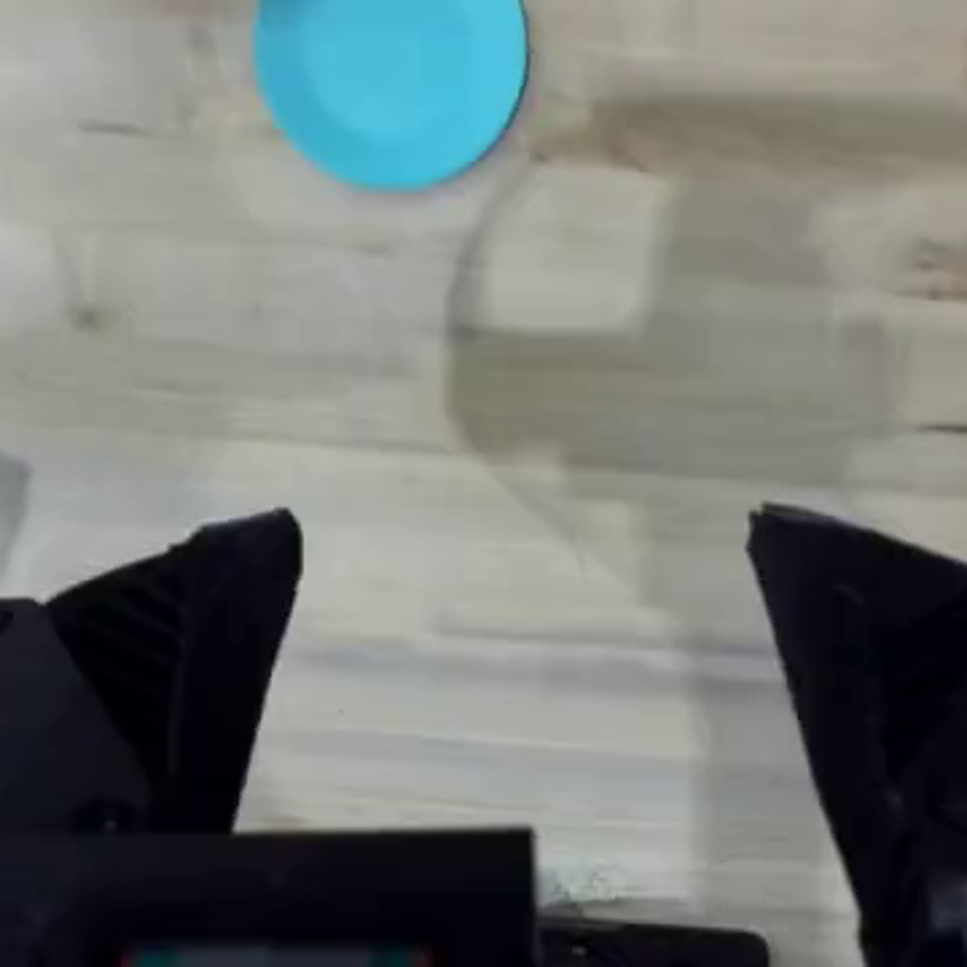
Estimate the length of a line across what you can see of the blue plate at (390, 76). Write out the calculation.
Real span ≈ 10.9 cm
Edge pixels: (264, 95), (519, 95)
Span in the image = 519 − 264 = 255 px
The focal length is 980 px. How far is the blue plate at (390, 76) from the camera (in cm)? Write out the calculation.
Distance from the camera = focal length × real span ÷ span in the image = 980 × 10.9 ÷ 255 = 41.9 cm
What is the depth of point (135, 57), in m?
0.422
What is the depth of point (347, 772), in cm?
49.7
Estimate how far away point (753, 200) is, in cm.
43.0
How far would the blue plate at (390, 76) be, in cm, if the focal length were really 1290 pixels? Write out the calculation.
Distance from the camera = focal length × real span ÷ span in the image = 1290 × 10.9 ÷ 255 = 55.1 cm
